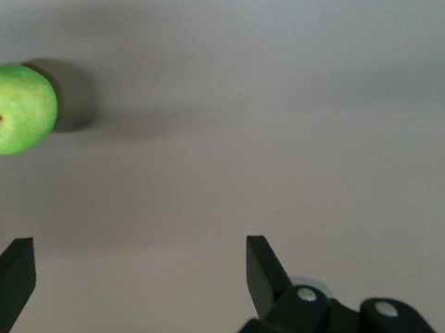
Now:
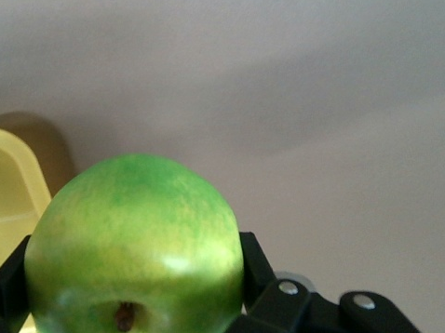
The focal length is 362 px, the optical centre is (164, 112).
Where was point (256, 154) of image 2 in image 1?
[87, 188]
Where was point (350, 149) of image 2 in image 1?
[162, 196]
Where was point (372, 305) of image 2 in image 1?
on the gripper
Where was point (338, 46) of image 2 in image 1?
[147, 118]
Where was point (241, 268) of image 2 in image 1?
on the gripper
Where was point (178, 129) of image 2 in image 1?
[27, 161]
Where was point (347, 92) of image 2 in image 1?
[157, 153]
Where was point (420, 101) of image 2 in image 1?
[218, 169]
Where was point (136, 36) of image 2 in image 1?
out of view
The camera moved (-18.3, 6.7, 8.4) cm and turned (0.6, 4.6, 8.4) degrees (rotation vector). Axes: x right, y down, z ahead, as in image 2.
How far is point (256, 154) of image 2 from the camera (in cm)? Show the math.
In image 1: (87, 188)
Lens distortion: small
Corrected for the turn = (87, 188) rotated by (-0.6, -4.6, -8.4) degrees = (69, 206)
Shift in x = 69 − 256 = -187 px
Pixels from centre = 69 − 164 = -95 px
Depth = (focal length × move right − pixels from centre × move ahead) ÷ shift = (362 × (-18.3) − (-95) × 8.4) ÷ (-187) = (-6624.6 − (-798)) ÷ (-187) = -5826.6 ÷ (-187) = 31.2 cm
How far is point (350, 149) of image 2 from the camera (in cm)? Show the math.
In image 1: (162, 196)
Lens distortion: small
Corrected for the turn = (162, 196) rotated by (-0.6, -4.6, -8.4) degrees = (146, 202)
Shift in x = 146 − 350 = -204 px
Pixels from centre = 146 − 164 = -18 px
Depth = (focal length × move right − pixels from centre × move ahead) ÷ shift = (362 × (-18.3) − (-18) × 8.4) ÷ (-204) = (-6624.6 − (-151.2)) ÷ (-204) = -6473.4 ÷ (-204) = 31.7 cm
